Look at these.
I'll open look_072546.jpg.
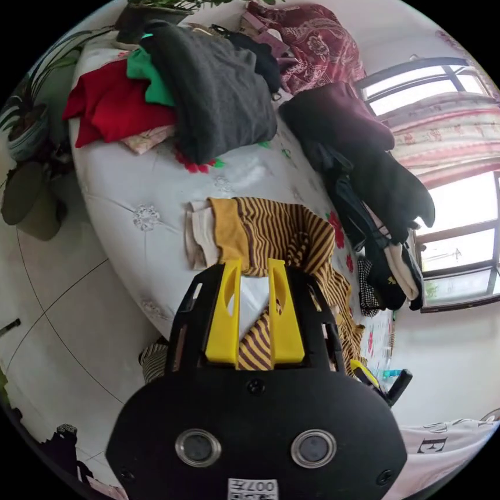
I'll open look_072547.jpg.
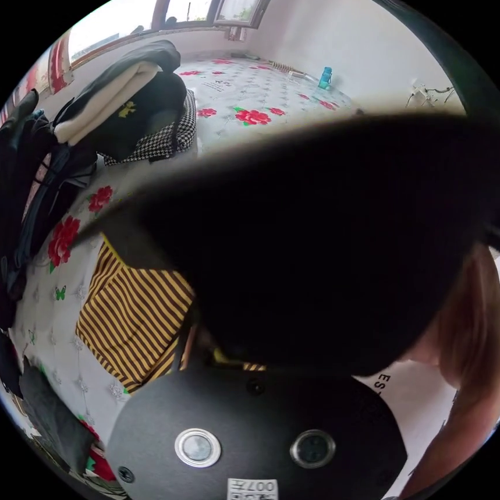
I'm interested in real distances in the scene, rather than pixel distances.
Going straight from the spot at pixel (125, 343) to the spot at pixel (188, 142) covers 19.4 in.
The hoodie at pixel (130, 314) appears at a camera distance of 9.6 in.
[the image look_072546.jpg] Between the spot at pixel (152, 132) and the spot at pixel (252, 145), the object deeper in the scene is the spot at pixel (252, 145).
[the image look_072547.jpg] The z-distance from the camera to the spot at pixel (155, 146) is 14.1 in.
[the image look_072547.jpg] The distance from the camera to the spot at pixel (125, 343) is 9.1 in.
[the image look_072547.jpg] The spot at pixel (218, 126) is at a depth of 18.2 in.
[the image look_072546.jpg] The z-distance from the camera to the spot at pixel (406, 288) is 19.3 in.
